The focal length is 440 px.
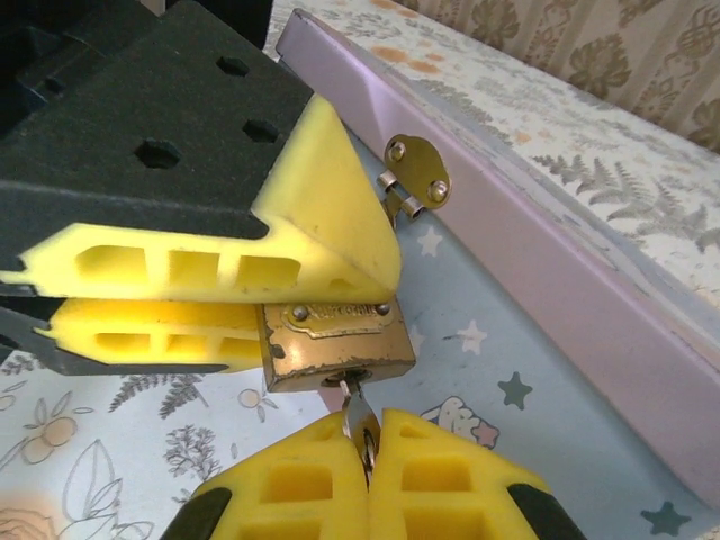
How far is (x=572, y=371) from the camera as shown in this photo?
8.8 centimetres

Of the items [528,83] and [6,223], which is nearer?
[6,223]

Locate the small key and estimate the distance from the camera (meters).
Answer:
[358,412], 0.086 meters

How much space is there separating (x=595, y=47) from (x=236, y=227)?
0.551 metres

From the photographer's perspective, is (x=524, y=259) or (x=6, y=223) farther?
(x=524, y=259)

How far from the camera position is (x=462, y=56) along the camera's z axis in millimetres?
502

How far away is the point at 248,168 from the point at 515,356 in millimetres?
68

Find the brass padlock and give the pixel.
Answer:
(338, 343)

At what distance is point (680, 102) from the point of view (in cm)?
44.7

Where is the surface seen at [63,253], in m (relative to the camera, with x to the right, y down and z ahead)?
(-0.042, -0.002, 0.061)

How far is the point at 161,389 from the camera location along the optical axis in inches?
6.84

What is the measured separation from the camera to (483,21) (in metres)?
0.552

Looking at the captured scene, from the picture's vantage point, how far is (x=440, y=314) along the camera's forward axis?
0.109 metres

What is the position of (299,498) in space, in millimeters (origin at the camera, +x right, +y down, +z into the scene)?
(-11, 38, 73)

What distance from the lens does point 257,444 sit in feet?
0.543

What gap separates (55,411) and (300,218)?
15.3 cm

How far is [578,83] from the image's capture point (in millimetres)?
506

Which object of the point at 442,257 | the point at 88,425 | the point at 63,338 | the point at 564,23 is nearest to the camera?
the point at 63,338
